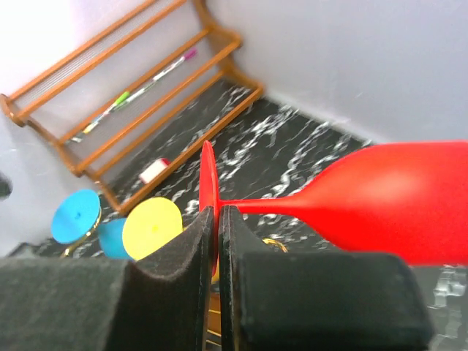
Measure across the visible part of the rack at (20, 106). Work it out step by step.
True size ≈ 49.7 cm
Edges: (60, 157), (214, 21)
Size in pixels = √((214 − 60)² + (157 − 21)²) = 205 px
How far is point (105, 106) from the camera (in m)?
0.69
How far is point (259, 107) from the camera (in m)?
0.76
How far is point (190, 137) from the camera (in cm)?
77.5
